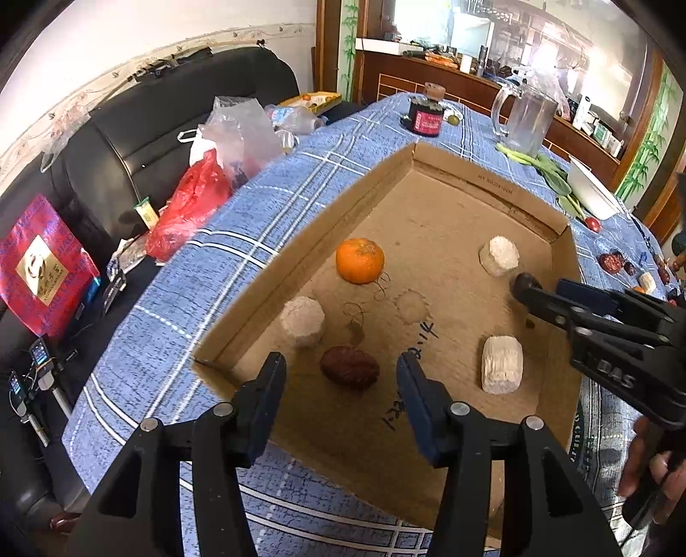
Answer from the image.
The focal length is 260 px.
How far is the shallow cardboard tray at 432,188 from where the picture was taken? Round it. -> The distance from the camera to the shallow cardboard tray at 432,188 is 26 centimeters.
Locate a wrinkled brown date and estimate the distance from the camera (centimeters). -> 349,367, 14 centimeters
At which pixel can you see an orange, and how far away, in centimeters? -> 360,260, 17 centimeters
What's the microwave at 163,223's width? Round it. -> The camera can't see the microwave from here.
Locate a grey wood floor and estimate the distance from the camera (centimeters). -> I can't answer that: there isn't a grey wood floor in the photo.
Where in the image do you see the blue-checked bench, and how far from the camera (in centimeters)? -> 240,240, 19 centimeters
